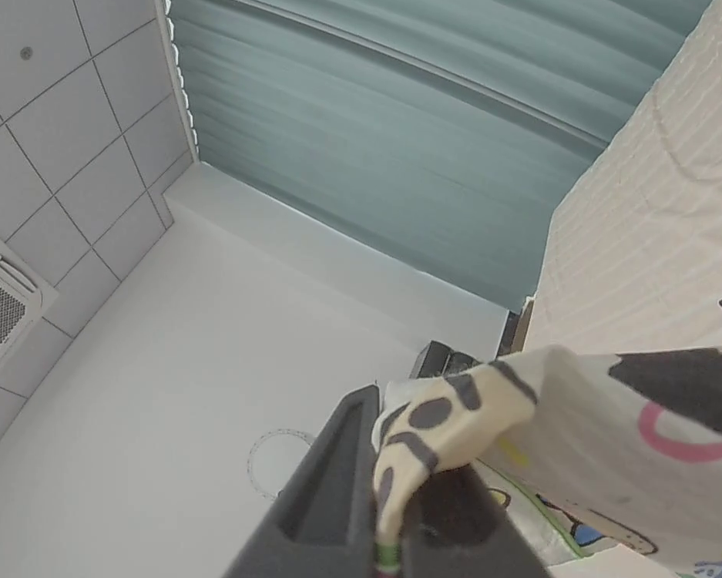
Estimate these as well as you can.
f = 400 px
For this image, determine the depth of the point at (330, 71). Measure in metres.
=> 1.82 m
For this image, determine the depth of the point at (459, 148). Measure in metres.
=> 1.89 m
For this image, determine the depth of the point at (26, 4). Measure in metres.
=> 1.18 m
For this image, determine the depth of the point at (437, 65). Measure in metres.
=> 1.54 m
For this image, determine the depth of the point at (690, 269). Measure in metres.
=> 0.63 m
